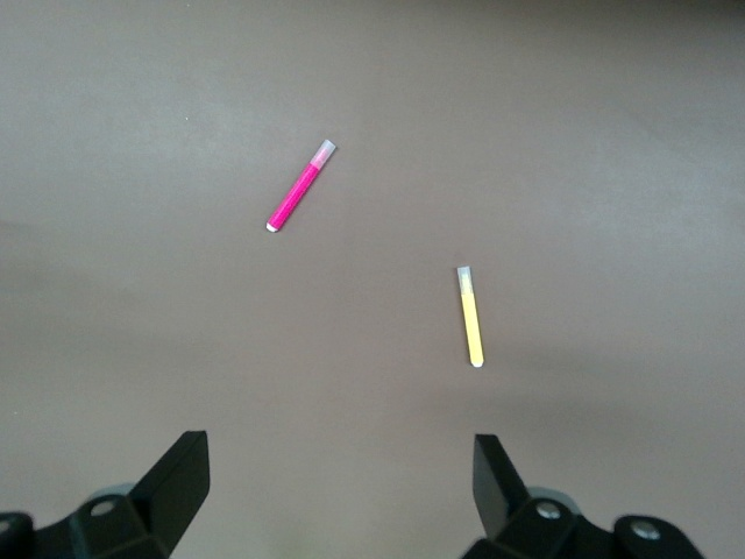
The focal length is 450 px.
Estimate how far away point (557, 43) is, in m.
0.534
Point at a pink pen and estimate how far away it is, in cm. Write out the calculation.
Pixel: (285, 209)
Edges: (270, 230), (331, 143)
Apparent size = sqrt((331 - 270)^2 + (230 - 143)^2) = 106 px
Actual size: about 13.1 cm
Depth = focal length * actual size / apparent size = 450 * 13.1 / 106 = 55.6 cm
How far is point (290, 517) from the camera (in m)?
0.631
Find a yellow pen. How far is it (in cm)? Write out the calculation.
Pixel: (463, 273)
Edges: (463, 267), (477, 365)
Apparent size = sqrt((477 - 463)^2 + (365 - 267)^2) = 99 px
Actual size: about 13.0 cm
Depth = focal length * actual size / apparent size = 450 * 13.0 / 99 = 59.1 cm
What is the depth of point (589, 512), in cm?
61.9
